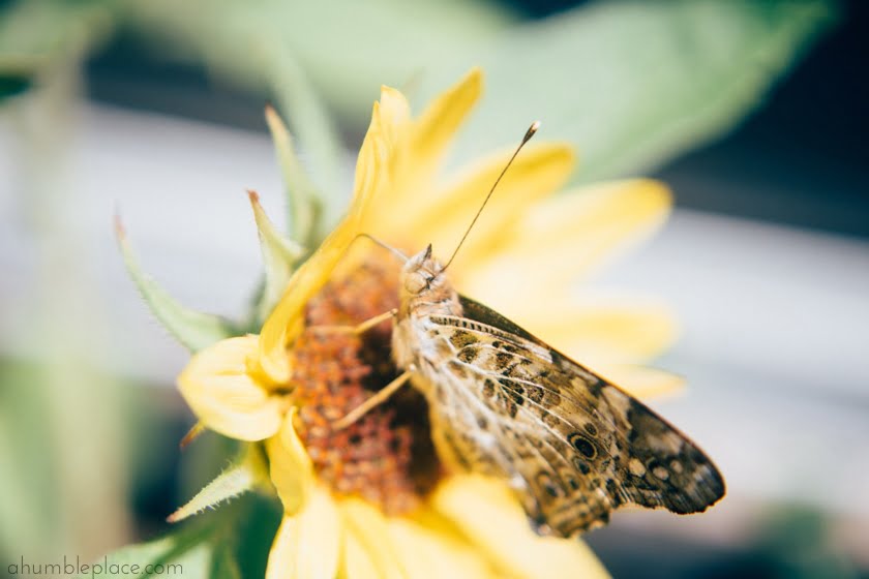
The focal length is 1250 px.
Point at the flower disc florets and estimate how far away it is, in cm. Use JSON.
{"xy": [351, 381], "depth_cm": 14.7}
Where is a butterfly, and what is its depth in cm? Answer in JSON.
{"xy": [533, 413], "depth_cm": 13.5}
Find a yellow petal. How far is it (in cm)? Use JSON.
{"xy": [323, 256], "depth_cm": 12.1}
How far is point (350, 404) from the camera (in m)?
0.146
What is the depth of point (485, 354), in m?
0.134
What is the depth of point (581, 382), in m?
0.131
